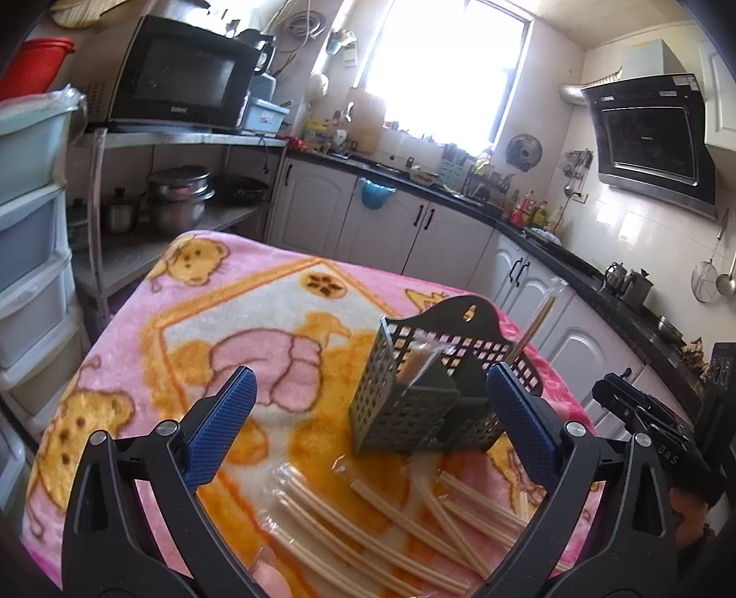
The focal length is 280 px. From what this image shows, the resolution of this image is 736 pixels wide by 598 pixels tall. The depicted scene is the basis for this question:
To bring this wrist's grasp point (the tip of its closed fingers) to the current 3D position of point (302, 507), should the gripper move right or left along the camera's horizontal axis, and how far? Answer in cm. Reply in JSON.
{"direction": "left", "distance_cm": 5.3}

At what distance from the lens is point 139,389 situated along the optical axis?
0.209 metres

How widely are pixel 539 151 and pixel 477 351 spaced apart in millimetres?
2147

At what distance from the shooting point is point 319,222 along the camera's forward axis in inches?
60.89

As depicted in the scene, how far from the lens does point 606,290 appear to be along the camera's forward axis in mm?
935

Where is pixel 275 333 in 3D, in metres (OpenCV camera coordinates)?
(-0.124, 0.054, 0.368)

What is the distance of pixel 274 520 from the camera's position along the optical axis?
0.164 metres

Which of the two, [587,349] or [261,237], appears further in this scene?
[261,237]

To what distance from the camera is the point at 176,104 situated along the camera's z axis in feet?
1.446

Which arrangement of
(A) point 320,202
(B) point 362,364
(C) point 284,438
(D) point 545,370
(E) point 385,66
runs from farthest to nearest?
1. (E) point 385,66
2. (A) point 320,202
3. (D) point 545,370
4. (B) point 362,364
5. (C) point 284,438

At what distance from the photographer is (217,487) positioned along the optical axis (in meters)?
0.169

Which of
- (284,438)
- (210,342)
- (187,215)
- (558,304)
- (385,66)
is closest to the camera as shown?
(284,438)

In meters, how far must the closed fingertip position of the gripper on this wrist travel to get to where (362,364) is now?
0.249

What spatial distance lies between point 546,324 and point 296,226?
135.4 centimetres

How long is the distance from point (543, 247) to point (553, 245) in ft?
0.170

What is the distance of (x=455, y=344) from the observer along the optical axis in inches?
11.20

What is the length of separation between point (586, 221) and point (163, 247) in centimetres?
211.4

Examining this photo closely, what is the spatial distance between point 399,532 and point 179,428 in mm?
225

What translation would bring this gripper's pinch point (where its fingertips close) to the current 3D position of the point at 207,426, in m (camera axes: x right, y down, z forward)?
(-0.046, 0.004, -0.064)

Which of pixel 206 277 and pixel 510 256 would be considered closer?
pixel 206 277

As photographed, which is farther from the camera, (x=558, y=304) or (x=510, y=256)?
(x=510, y=256)

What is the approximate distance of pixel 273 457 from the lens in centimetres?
21.7

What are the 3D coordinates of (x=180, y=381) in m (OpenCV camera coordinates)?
(-0.199, 0.093, 0.243)

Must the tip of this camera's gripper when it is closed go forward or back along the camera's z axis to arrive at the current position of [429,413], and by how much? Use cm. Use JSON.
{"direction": "forward", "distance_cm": 10.0}

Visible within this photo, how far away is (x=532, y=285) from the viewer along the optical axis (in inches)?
40.53

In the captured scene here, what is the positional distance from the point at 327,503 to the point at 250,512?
0.068 metres

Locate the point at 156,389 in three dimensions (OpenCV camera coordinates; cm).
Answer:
(-21.7, 9.9, 22.0)
